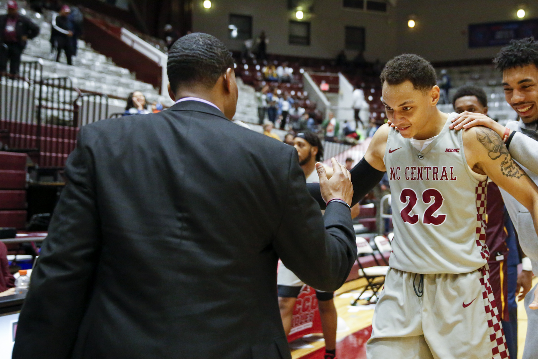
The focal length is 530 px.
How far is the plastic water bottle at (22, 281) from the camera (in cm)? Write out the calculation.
Endpoints: (22, 269), (22, 293)
True size ≈ 17.3 cm
Size in pixels = 293 − 269 = 24 px
Distance from the camera = focal length × true size ÷ size in pixels = 530 × 17.3 ÷ 24 = 382.0 cm
